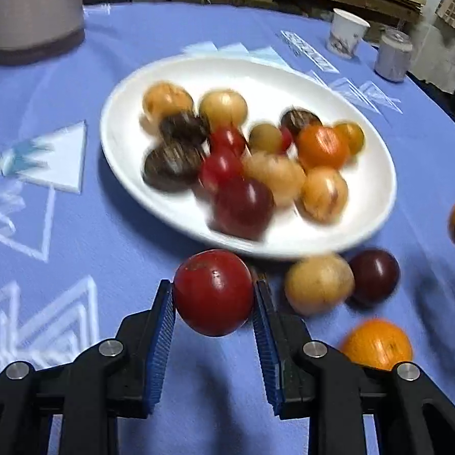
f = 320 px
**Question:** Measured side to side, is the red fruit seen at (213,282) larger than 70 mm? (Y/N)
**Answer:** N

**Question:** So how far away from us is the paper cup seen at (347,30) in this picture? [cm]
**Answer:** Roughly 47.2 cm

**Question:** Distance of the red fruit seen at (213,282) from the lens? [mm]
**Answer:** Roughly 110 mm

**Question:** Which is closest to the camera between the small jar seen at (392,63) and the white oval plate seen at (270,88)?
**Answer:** The white oval plate

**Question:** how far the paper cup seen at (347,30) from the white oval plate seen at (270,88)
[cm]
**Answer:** Roughly 29.5 cm

